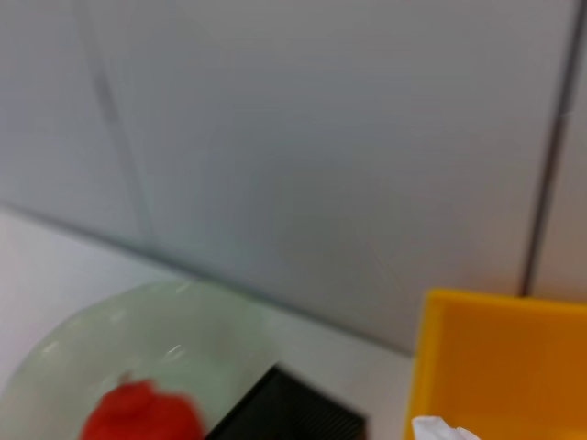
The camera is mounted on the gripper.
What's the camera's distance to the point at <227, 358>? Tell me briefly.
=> Depth: 487mm.
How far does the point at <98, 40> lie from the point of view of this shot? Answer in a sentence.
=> That's 493mm.
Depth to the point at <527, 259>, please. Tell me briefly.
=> Estimated at 380mm.
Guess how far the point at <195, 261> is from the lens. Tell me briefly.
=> 601mm, roughly.
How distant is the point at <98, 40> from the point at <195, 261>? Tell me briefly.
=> approx 239mm
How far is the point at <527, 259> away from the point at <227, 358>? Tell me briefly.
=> Approximately 261mm.
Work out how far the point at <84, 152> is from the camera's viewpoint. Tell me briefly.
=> 604mm from the camera.
